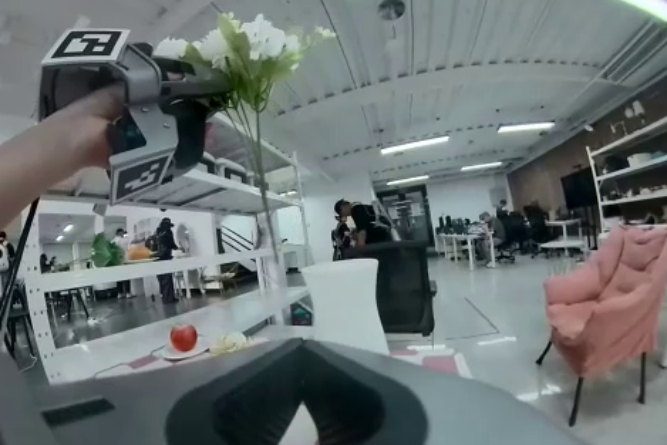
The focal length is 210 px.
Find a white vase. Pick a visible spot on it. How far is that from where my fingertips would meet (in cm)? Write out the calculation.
Where the fingertips would meet: pixel (293, 337), depth ≈ 10.7 cm
White vase: pixel (342, 287), depth ≈ 18.4 cm
Ahead = object depth - fingertip depth = 18.4 - 10.7 = 7.7 cm
Right of the fingertips ≈ 3.8 cm
Down from the fingertips ≈ -0.8 cm
Total distance = sqrt(ahead^2 + right^2 + down^2) = sqrt(7.7^2 + 3.8^2 + (-0.8)^2) = 8.6 cm
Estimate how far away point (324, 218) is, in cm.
533.6
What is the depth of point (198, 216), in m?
4.154
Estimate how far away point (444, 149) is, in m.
4.310
